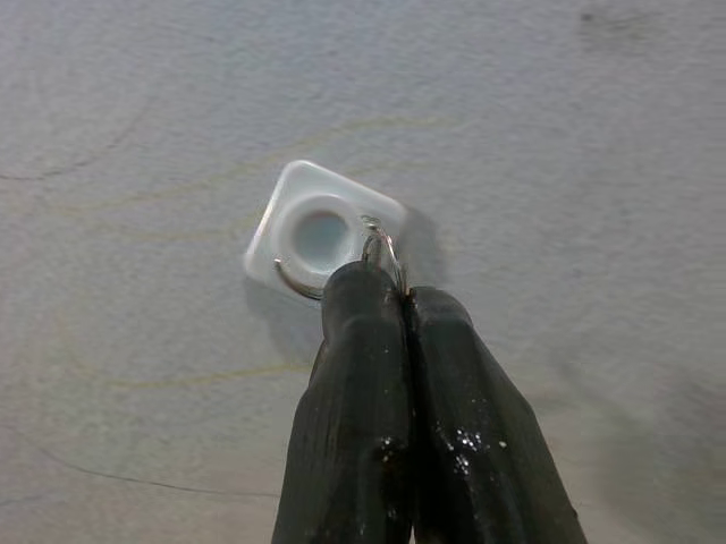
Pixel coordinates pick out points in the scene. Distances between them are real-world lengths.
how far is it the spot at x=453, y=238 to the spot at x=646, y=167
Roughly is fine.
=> 7 centimetres.
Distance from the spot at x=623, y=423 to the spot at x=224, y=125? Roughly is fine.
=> 17 centimetres.
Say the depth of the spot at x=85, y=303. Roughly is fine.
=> 16 centimetres.
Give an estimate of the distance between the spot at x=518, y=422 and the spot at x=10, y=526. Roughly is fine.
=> 19 centimetres.
